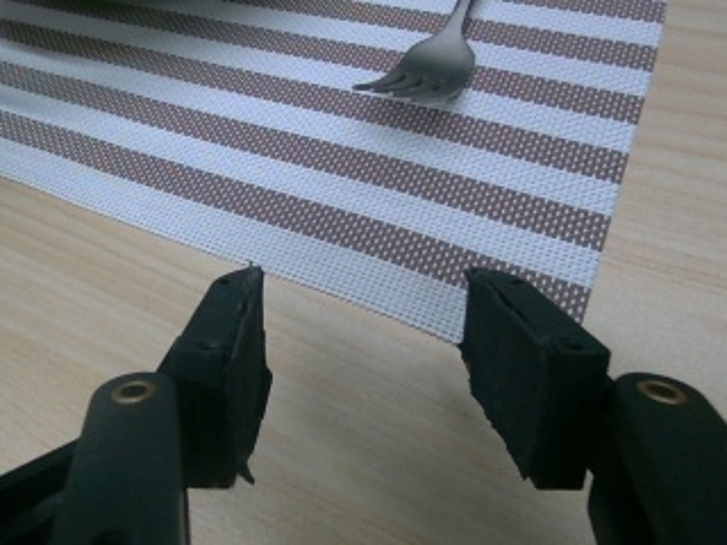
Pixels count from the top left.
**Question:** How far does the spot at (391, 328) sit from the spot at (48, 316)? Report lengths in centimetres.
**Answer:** About 9.9 centimetres.

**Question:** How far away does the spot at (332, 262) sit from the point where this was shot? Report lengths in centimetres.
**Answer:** About 13.6 centimetres.

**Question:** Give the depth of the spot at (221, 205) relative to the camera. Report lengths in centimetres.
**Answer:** About 14.8 centimetres.

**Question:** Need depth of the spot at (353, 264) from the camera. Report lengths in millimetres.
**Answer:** About 136 millimetres.

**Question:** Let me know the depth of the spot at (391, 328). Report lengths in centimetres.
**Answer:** About 12.7 centimetres.

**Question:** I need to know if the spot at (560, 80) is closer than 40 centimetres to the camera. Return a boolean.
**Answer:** True

